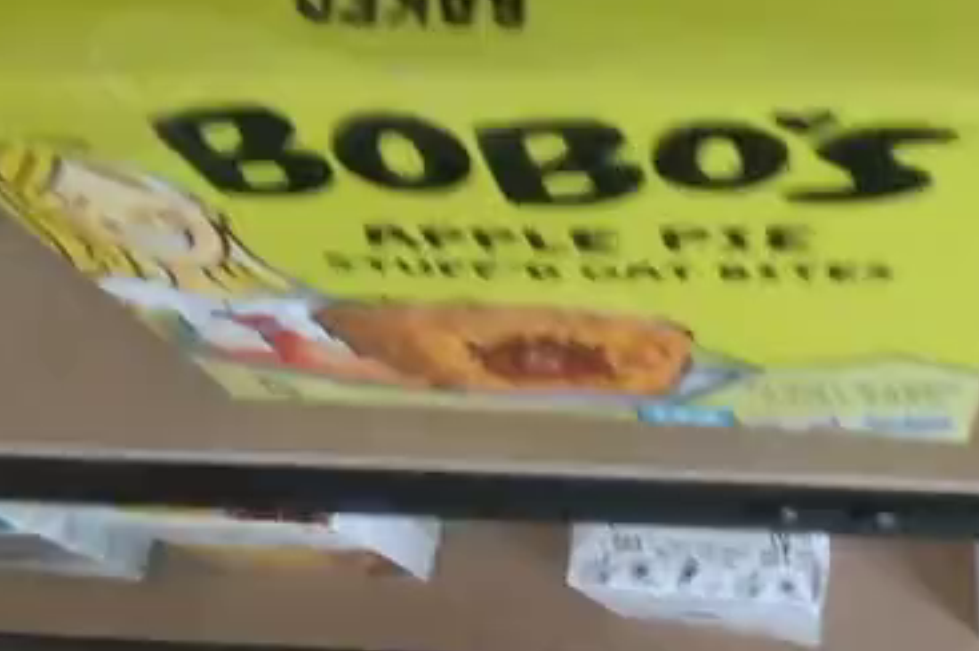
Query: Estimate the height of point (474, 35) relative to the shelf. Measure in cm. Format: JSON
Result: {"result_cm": 15.2}
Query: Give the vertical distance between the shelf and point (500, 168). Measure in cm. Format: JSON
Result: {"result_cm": 12.9}
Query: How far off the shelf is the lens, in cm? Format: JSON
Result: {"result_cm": 32.7}
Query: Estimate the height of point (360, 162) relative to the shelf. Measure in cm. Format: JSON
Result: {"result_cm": 13.1}
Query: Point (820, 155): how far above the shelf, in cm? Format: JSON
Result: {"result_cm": 13.5}
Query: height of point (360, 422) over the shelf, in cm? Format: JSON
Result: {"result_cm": 0.0}
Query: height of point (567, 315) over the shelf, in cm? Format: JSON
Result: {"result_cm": 7.3}
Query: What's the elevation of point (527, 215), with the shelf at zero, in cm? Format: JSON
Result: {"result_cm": 11.4}
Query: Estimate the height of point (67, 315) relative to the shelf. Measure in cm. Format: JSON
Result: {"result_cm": 0.0}
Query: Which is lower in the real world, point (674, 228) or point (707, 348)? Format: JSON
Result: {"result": "point (707, 348)"}
